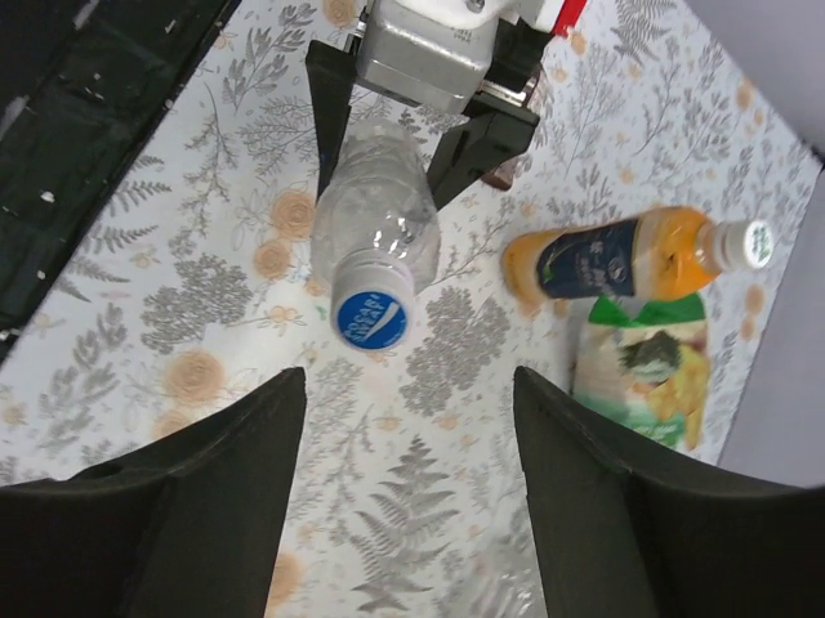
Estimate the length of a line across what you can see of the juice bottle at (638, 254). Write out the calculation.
Real size ≈ 21.5 cm
Edge pixels: (503, 266), (772, 244)
Size in the image = √((772 − 503)² + (266 − 244)²) = 270 px
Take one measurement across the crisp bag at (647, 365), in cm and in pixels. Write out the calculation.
Real size ≈ 12.4 cm
Edge pixels: (579, 355), (709, 374)
Size in the image = √((709 − 579)² + (374 − 355)²) = 131 px
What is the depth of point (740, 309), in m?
0.64
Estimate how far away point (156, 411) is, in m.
0.36
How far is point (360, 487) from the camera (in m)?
0.43
